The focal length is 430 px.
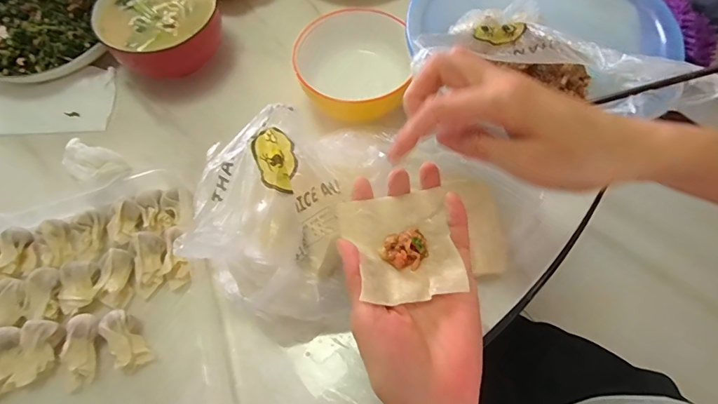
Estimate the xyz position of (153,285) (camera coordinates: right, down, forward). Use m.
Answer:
(-0.176, 0.071, 0.364)

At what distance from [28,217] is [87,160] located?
0.069 m

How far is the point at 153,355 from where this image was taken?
342mm

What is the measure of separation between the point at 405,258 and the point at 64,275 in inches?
11.35

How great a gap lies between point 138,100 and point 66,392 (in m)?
0.294

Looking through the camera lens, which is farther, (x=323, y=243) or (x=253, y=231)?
(x=323, y=243)

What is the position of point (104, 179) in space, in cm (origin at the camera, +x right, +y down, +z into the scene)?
(-24.0, -2.1, 40.0)

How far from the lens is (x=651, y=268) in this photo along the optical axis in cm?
115.8

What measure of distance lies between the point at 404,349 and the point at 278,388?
0.454 feet

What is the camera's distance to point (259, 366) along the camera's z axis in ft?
1.120

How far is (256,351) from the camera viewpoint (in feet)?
1.131

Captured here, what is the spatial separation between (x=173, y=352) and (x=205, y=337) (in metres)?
0.027

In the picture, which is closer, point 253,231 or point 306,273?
point 253,231

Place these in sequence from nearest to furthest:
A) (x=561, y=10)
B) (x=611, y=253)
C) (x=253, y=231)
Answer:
(x=253, y=231), (x=561, y=10), (x=611, y=253)

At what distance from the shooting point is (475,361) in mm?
261

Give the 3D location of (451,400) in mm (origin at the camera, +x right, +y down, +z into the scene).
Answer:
(54, 117, 251)

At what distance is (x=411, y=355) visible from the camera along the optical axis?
0.820 feet

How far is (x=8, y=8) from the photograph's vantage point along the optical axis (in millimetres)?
509

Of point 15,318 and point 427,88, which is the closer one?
point 427,88

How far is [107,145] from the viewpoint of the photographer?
442 millimetres

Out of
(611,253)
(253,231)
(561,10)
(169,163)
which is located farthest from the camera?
(611,253)

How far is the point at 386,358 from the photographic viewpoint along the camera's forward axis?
0.810 ft
